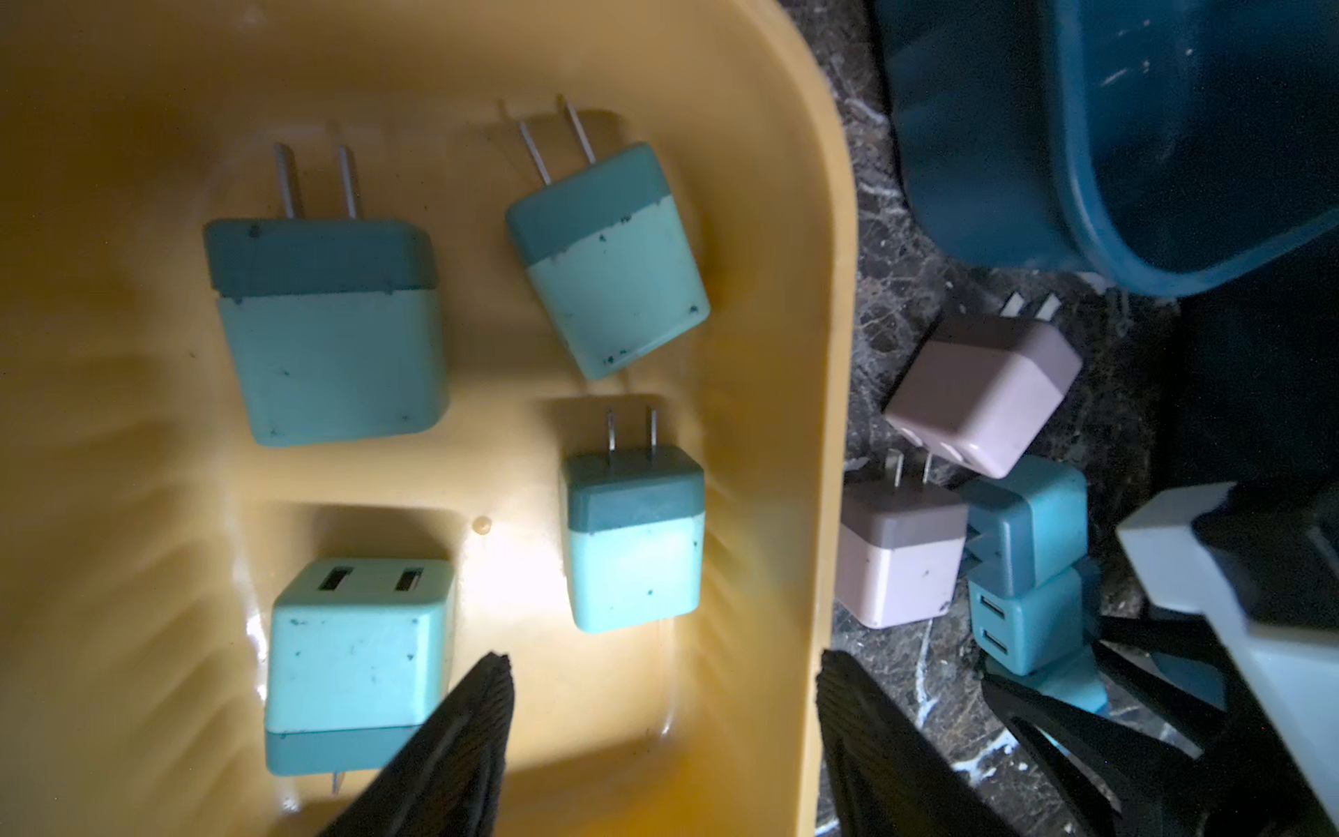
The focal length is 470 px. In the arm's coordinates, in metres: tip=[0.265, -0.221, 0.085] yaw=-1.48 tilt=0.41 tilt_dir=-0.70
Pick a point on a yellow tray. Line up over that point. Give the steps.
Yellow tray: pixel (768, 218)
Spot straight below the gripper: (618, 569)
Error right in the image ≈ 0.035 m
Error up in the image ≈ 0.088 m
Image right, in the arm's axes = (cos(yaw), sin(yaw)) = (cos(-1.48), sin(-1.48)) = (0.091, -0.996)
Image up, in the arm's axes = (-sin(yaw), cos(yaw)) = (0.996, 0.091)
Move = error right × image right + error up × image up = 0.035 × (0.091, -0.996) + 0.088 × (0.996, 0.091) = (0.091, -0.027) m
Goal = tip + move = (0.265, -0.221) + (0.091, -0.027) = (0.356, -0.248) m
Length of the move = √(0.091² + (-0.027)²) = 0.095 m
Lined up already (within 0.02 m)? 0.095 ≥ 0.02, so no
